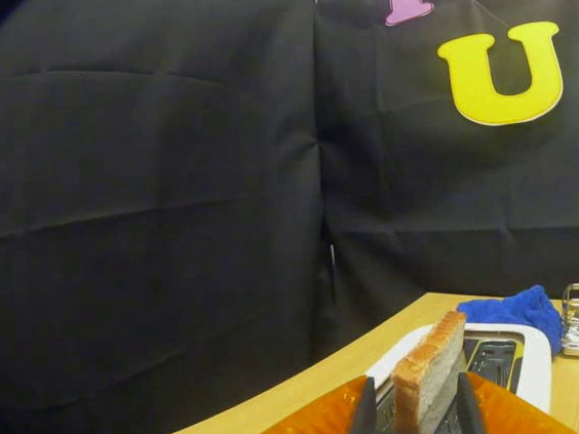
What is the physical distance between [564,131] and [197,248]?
854 mm

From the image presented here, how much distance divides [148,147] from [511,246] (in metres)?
0.849

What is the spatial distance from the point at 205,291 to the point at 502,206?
2.344ft

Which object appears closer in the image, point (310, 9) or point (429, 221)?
point (429, 221)

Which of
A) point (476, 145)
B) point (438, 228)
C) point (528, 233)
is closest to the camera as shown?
point (528, 233)

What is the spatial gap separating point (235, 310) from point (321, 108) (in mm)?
697

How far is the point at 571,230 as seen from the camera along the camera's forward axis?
19.14 inches

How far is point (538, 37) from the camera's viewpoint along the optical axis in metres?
0.484

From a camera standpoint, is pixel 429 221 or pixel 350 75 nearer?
pixel 429 221

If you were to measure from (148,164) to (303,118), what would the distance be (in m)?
0.481

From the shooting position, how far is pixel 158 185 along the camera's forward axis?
0.695 meters

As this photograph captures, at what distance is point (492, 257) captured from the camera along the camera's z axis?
2.079 feet

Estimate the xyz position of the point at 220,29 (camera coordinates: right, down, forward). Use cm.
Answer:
(-25.8, -57.8, 76.0)

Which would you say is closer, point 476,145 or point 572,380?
point 572,380

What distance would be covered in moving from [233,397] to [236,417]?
44.2 centimetres

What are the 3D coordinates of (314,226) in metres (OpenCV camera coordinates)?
(0.073, 0.031, 0.960)

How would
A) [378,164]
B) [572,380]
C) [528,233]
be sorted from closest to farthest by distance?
[572,380]
[528,233]
[378,164]

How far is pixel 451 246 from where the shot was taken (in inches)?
28.01

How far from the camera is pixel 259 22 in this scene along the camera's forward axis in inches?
32.66

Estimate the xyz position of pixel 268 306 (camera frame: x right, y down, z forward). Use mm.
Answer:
(-67, 262, 849)

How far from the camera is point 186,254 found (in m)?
0.729

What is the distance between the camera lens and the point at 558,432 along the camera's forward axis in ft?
0.173

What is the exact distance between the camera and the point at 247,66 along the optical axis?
824 mm
